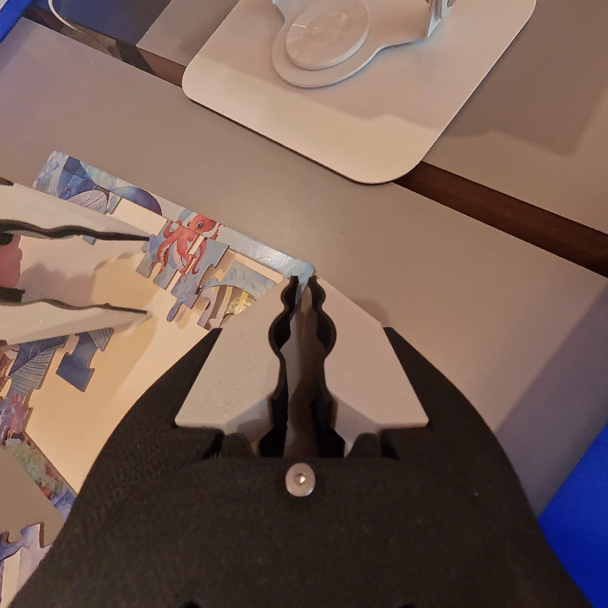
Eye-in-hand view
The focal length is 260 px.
[request] Distance from the surface at 486,243 to the surface at 405,217 in millimeters?
[reply] ~45 millimetres
[request] Depth estimate for the surface at 206,80, please. Give it in millimeters.
[reply] ~217 millimetres
[request] Tell me whether the surface at 126,510 is closer to the camera than the surface at 379,43. Answer yes or no.
[reply] yes
[request] What is the true 3D distance from the surface at 379,43 to the surface at 349,9 in millimeters?
[reply] ~38 millimetres
